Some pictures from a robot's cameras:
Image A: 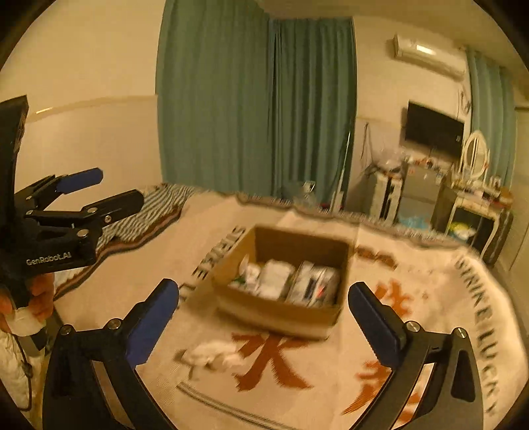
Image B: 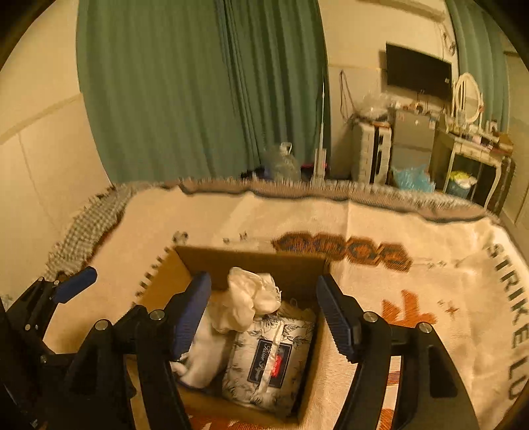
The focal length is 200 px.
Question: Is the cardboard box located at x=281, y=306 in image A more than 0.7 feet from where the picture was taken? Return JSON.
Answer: {"result": true}

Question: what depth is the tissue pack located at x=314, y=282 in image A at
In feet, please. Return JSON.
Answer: {"result_ft": 1.2}

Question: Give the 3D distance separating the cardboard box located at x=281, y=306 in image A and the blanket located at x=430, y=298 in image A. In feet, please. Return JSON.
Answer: {"result_ft": 1.3}

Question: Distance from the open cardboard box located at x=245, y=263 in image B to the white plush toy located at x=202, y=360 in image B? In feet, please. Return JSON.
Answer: {"result_ft": 0.5}

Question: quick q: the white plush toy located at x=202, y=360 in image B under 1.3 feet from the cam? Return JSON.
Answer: {"result": true}

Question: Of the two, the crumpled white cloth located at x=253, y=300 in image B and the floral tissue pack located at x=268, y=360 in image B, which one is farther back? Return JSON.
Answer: {"result": "crumpled white cloth"}

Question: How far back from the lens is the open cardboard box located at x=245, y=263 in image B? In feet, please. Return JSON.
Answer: {"result_ft": 0.8}

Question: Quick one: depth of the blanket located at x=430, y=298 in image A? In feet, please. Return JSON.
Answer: {"result_ft": 1.1}

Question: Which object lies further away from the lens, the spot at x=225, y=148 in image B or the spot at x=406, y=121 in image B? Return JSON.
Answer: {"result": "spot at x=225, y=148 in image B"}

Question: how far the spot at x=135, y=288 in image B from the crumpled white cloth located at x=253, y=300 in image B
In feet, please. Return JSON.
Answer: {"result_ft": 0.9}

